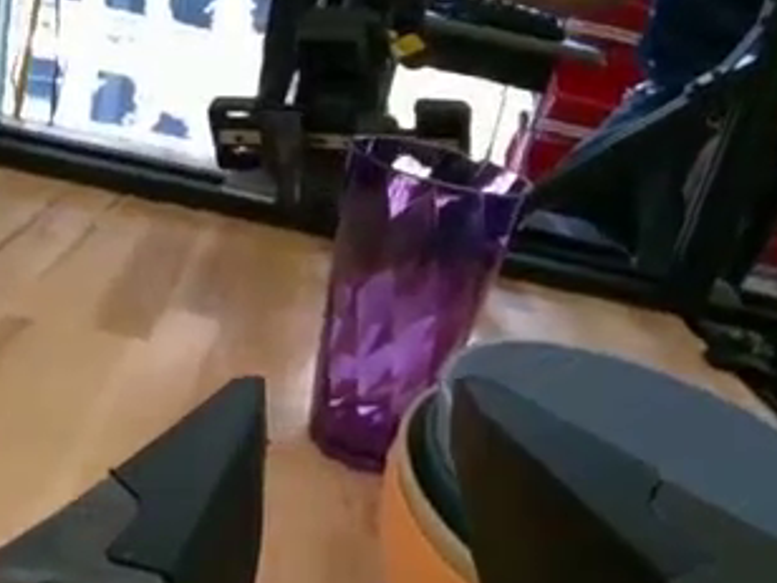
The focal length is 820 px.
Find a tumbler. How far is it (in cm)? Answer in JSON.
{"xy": [427, 205], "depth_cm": 36.9}
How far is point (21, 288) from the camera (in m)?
0.54
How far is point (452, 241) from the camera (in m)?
0.38
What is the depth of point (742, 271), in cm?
82.2
